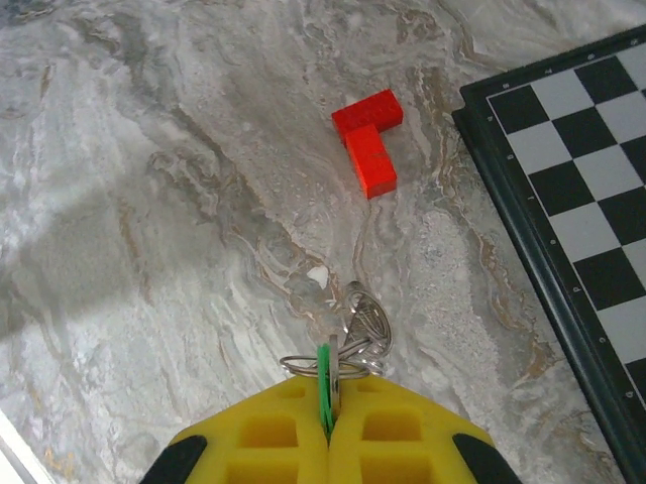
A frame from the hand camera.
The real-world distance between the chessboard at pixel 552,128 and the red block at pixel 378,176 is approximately 15.4 centimetres.
